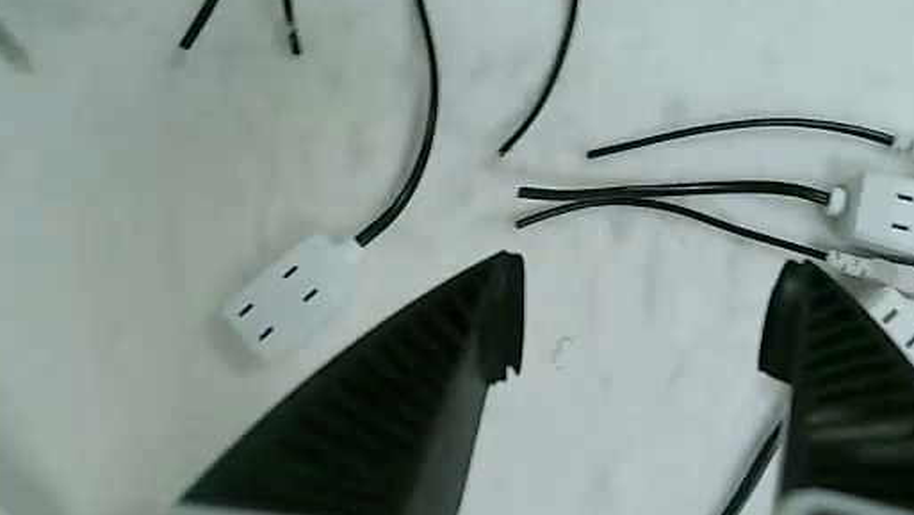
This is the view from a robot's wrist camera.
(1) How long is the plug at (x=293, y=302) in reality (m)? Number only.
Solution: 0.051
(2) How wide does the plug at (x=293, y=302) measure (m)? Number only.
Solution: 0.032
